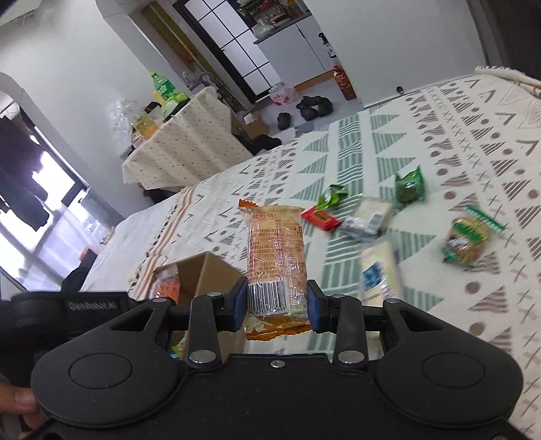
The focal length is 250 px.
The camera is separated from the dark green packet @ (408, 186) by 30.4 centimeters.
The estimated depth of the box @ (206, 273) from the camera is 29.9 centimeters.
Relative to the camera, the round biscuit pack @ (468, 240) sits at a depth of 20.8 centimeters.
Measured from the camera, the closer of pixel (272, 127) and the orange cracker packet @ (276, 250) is the orange cracker packet @ (276, 250).
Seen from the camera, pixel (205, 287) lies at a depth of 28.9 centimeters.
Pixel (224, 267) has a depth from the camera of 32.7 centimeters.
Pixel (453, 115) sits 35.3 centimeters from the camera.
